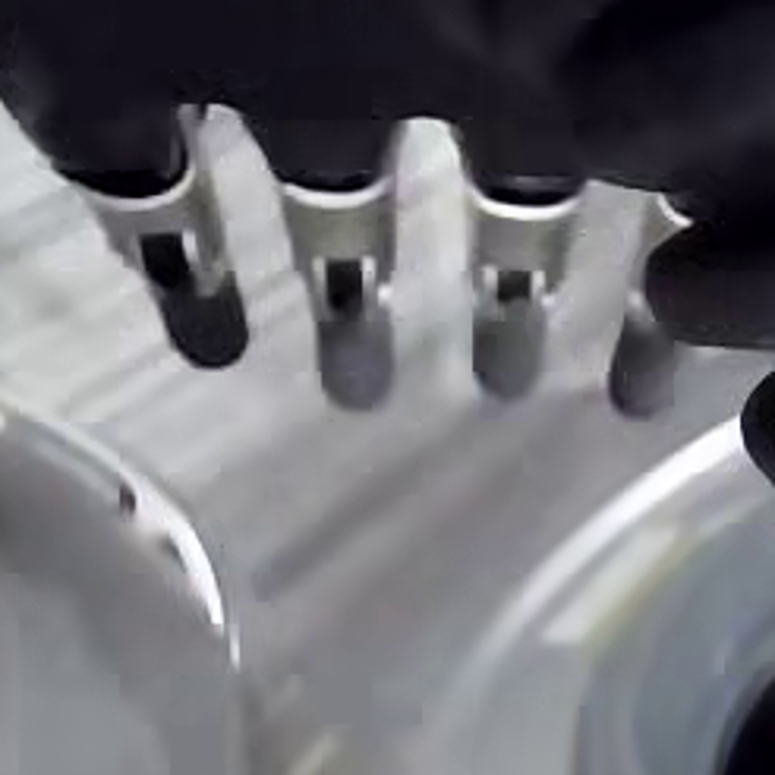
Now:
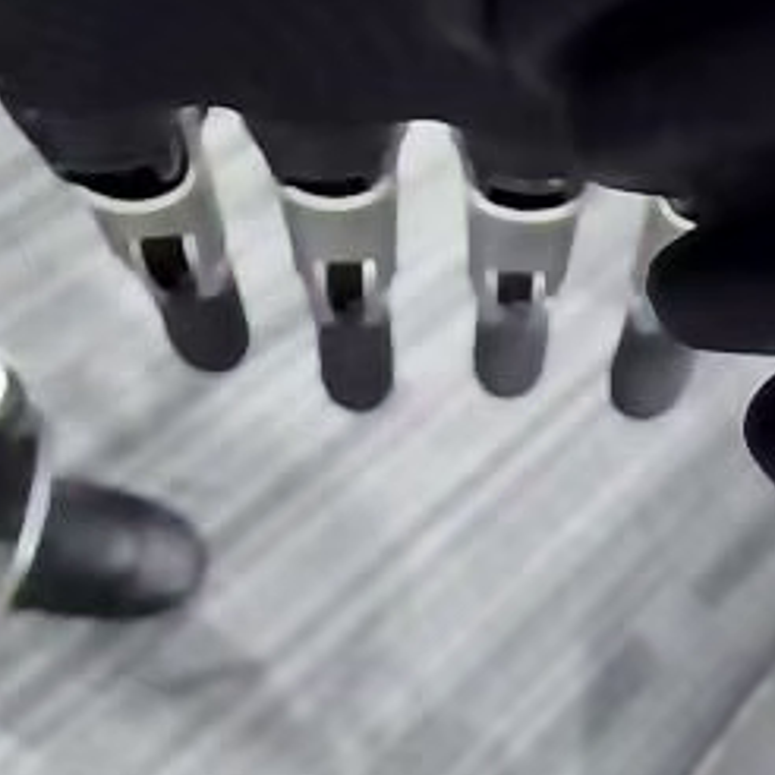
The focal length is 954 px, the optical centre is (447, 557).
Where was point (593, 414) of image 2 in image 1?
[213, 378]
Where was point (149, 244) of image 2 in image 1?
on the gripper
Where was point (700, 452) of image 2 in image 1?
[327, 424]
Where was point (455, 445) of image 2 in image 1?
[50, 397]
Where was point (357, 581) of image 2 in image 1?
out of view
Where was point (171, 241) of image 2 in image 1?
on the gripper
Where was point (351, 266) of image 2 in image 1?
on the gripper
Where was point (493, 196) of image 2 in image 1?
on the gripper
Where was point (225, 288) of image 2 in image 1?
on the gripper
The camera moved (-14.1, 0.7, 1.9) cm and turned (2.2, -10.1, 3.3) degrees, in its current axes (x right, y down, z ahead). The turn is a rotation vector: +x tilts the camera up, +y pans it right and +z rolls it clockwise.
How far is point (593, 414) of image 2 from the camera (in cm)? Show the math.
Match in image 1: (213, 378)
Lens distortion: small
With the camera's turn undone = (213, 378) rotated by (-2.2, 10.1, -3.3) degrees = (378, 429)
Disparity in x = 378 - 593 = -215 px
Pixels from centre = 378 - 447 = -69 px
Depth = (focal length · move right - pixels from centre · move ahead) / disparity = (954 · (-14.1) - (-69) · 1.9) / (-215) = (-13451.4 - (-131.1)) / (-215) = -13320.3 / (-215) = 62.0 cm
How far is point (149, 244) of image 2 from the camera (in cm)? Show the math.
Match in image 1: it moves with the camera, so can't triangulate
Depth by eye ≈ 13.3 cm
